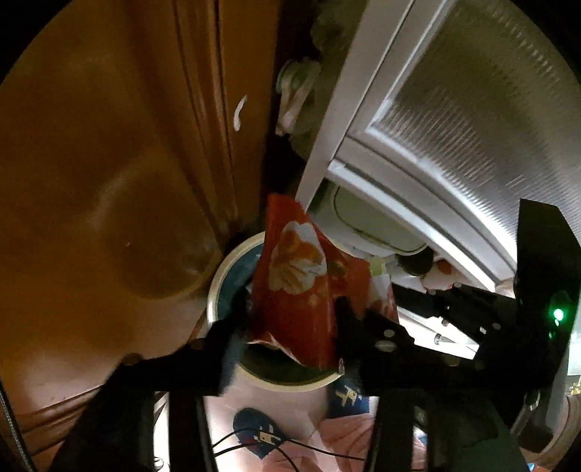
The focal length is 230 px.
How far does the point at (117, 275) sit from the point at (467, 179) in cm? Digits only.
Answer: 26.0
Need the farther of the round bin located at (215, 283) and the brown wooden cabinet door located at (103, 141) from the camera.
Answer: round bin
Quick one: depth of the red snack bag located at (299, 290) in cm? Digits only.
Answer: 9.5
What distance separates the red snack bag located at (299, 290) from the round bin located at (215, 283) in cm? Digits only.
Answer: 23.6
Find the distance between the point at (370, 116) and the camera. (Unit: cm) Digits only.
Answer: 14.1
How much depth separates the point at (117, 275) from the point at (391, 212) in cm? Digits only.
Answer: 9.0
